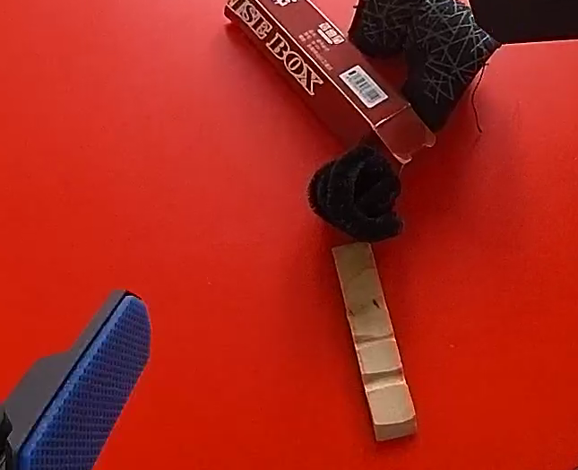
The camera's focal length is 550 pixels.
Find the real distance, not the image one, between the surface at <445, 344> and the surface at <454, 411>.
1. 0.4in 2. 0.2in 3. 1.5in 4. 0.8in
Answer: 4
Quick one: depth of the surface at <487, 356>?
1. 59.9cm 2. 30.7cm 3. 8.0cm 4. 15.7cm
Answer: 4
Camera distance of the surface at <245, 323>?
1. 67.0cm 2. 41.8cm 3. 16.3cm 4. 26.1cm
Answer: 3
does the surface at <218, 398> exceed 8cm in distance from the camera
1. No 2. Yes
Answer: 2
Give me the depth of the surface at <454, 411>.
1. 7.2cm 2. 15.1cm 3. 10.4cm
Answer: 2
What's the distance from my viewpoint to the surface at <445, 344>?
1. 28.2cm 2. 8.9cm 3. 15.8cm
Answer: 3
